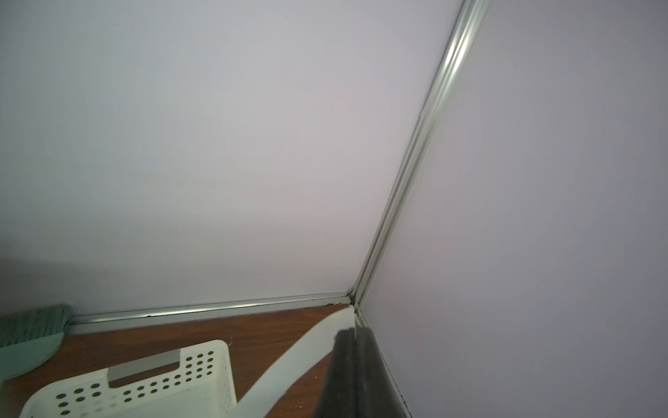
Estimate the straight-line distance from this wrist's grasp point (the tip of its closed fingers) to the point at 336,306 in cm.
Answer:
62.4

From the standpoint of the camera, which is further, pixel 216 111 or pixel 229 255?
pixel 229 255

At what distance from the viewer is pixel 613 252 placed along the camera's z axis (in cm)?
27.4

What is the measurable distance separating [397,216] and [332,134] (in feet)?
0.827

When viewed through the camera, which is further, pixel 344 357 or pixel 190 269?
pixel 190 269

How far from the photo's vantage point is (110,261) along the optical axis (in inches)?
16.30

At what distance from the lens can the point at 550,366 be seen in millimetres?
310

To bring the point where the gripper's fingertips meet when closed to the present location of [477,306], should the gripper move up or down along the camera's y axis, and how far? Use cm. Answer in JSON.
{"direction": "down", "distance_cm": 10.2}

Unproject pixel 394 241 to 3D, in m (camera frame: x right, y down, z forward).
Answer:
(0.128, 0.073, 0.597)

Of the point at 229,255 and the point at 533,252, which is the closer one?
the point at 533,252

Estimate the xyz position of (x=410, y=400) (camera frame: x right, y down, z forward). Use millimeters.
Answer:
(139, 373, 494)

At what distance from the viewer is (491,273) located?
38.8 cm

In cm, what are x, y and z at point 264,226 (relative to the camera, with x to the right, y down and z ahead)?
(-17.1, 3.1, 50.0)

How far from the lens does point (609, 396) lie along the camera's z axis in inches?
10.36

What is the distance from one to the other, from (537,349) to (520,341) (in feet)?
0.068

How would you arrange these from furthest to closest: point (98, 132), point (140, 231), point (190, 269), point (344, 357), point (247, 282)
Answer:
point (247, 282) > point (190, 269) > point (140, 231) > point (98, 132) > point (344, 357)

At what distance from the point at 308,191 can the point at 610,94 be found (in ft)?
1.549

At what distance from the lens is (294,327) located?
58.7 centimetres

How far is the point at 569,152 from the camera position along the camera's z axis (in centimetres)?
31.9

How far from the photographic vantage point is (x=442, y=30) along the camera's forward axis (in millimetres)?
474

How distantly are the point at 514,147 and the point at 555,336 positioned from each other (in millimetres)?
261

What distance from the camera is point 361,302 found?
0.685m

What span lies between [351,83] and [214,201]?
1.103ft

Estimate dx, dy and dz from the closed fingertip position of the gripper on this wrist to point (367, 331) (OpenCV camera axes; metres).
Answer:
(0.008, -0.008, -0.005)

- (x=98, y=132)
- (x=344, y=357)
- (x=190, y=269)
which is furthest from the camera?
(x=190, y=269)

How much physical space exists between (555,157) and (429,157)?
0.231 meters

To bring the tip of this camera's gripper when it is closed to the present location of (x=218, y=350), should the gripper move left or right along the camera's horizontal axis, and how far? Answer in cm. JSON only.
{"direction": "left", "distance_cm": 21.5}
